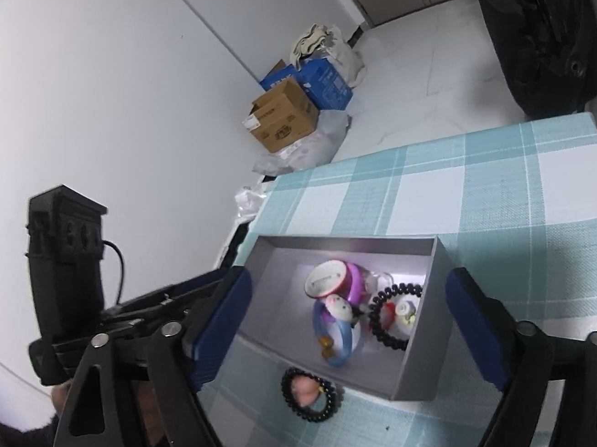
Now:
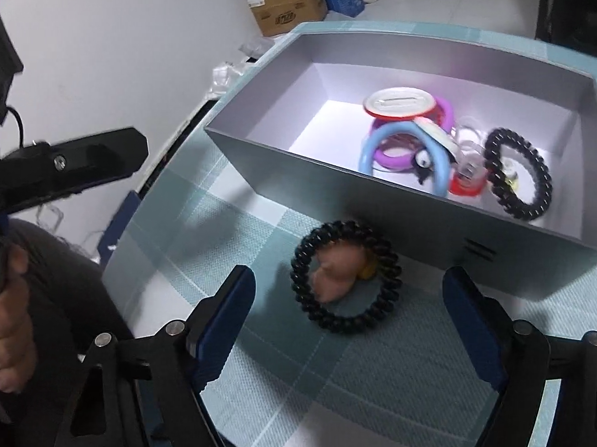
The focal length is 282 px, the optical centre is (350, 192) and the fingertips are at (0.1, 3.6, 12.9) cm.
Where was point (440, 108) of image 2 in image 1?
[350, 278]
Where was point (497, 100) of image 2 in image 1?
[388, 259]
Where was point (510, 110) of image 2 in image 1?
[401, 263]
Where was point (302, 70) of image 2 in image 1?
[269, 261]
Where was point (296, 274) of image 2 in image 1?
[286, 392]
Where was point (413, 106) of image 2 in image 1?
[330, 284]
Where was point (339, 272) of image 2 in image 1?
[306, 391]
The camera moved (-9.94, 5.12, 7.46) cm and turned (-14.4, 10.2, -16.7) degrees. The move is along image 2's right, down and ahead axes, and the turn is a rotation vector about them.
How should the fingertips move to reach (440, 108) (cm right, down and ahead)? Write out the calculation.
Match in image 1: (350, 278)
Lens distortion: small
With the camera's turn undone = (350, 278) rotated by (14.4, -10.2, 16.7) degrees = (287, 196)
Shift in x = 287 − 440 = -153 px
Pixels from centre = 287 − 350 = -63 px
Depth = (focal length × move right − pixels from centre × move ahead) ÷ shift = (282 × (-9.94) − (-63) × 7.46) ÷ (-153) = (-2803.08 − (-469.98)) ÷ (-153) = -2333.1 ÷ (-153) = 15.2 cm
Right of the camera ≈ 5.2 cm
Down from the camera ≈ -4.9 cm
Offset = (right, down, depth) − fingertips = (5.2, -4.9, 15.2) − (0.1, 3.6, 12.9) = (5.1, -8.5, 2.3) cm
Between the fingers? no
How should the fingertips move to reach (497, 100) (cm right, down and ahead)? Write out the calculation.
Match in image 1: (388, 259)
Lens distortion: too large to triangulate
Estimated depth ≈ 13.8 cm
Right of the camera ≈ 8.3 cm
Down from the camera ≈ -5.3 cm
Offset = (right, down, depth) − fingertips = (8.3, -5.3, 13.8) − (0.1, 3.6, 12.9) = (8.2, -8.9, 0.9) cm
Between the fingers? no
